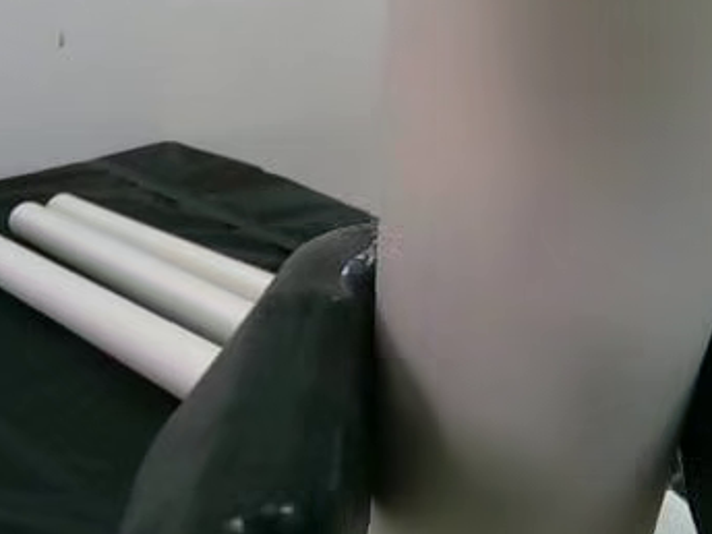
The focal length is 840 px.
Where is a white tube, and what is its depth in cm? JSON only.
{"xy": [143, 342], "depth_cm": 50.0}
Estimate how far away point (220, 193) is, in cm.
78.1
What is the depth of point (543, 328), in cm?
6.4
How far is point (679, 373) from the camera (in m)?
0.071
